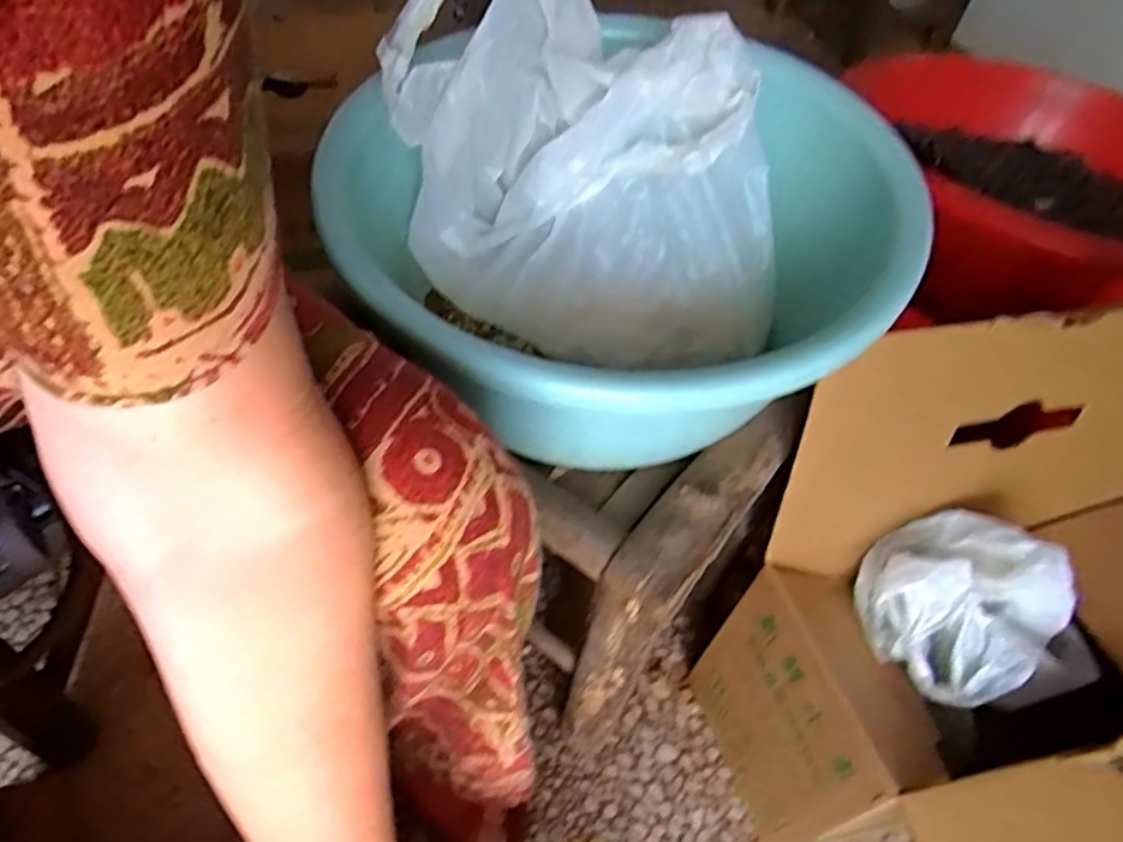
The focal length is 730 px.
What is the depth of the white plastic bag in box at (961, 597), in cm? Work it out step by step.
Endpoints: (853, 604), (1076, 604)
Real size ~ 16.9 cm
Size in the image = 1076 - 853 = 223 px
Depth = focal length * real size / size in the image = 730 * 16.9 / 223 = 55.3 cm
